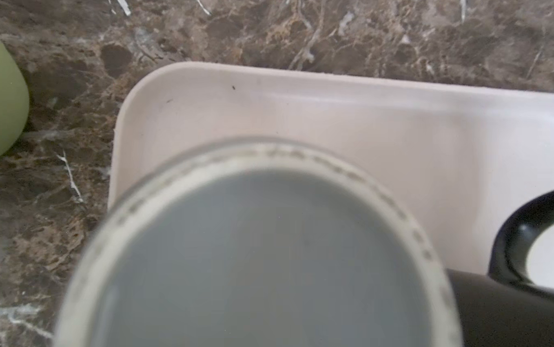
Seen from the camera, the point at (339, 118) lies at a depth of 15cm.
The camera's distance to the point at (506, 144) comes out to 17cm.
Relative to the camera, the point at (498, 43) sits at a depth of 19cm.
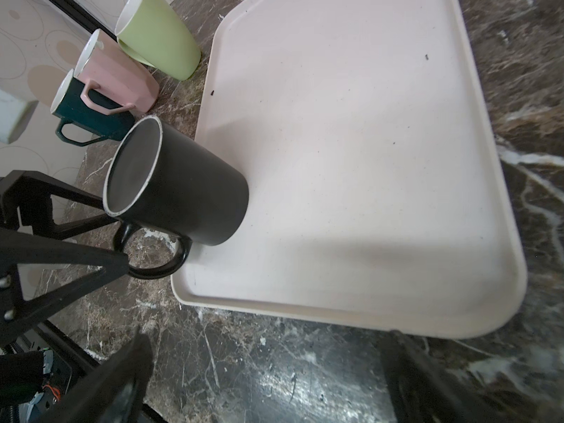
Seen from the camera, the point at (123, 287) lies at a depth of 32cm.
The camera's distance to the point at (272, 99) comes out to 26cm.
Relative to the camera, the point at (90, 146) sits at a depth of 59cm.
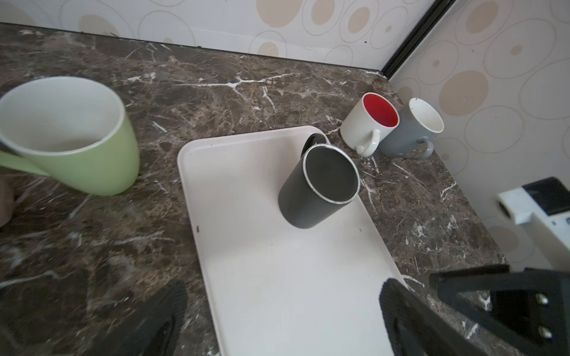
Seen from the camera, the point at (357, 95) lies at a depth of 53cm.
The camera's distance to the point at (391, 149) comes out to 43cm.
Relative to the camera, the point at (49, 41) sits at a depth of 31cm.
